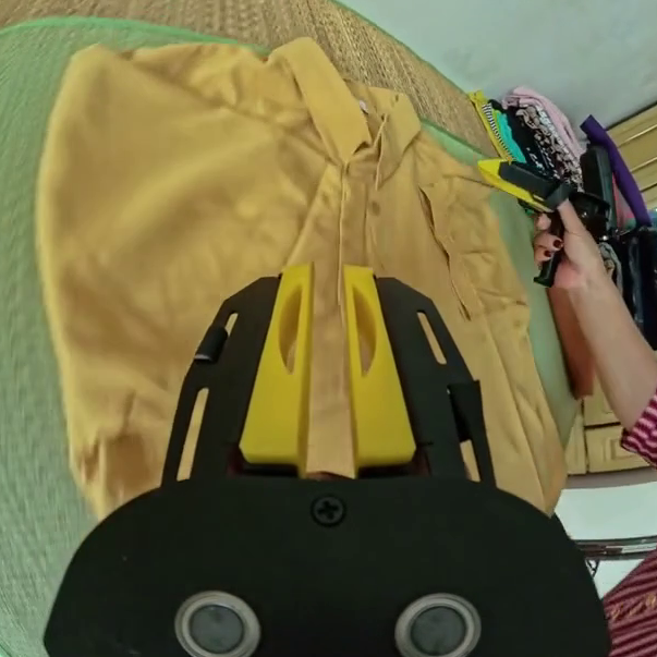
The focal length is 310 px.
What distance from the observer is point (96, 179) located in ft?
0.445

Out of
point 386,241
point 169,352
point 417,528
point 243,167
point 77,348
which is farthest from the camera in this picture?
point 386,241

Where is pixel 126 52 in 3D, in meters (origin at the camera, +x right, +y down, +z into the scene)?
(-0.159, -0.204, 0.141)

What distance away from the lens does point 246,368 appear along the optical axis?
0.271 ft

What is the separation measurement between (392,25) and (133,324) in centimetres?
68.2

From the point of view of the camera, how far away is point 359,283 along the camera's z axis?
0.363 feet

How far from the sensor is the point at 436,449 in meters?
0.066

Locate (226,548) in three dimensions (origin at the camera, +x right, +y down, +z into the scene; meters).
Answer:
(-0.018, 0.040, 0.047)

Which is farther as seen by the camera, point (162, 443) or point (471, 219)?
point (471, 219)

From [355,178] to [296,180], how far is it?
70 millimetres

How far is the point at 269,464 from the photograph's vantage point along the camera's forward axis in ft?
0.219

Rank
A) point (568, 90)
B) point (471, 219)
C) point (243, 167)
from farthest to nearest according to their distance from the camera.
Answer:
1. point (568, 90)
2. point (471, 219)
3. point (243, 167)

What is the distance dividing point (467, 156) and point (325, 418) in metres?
0.546

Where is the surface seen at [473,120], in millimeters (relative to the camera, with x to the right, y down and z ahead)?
(364, -499, 594)

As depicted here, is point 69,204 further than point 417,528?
Yes

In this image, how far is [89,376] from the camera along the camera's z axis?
12.6 cm

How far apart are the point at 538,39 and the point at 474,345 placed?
0.804m

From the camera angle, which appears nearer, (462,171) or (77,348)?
(77,348)

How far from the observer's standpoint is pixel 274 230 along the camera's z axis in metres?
0.210

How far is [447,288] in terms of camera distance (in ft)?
1.079

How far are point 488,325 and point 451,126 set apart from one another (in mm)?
399

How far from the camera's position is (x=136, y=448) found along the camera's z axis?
134mm

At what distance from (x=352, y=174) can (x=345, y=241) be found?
7.5cm
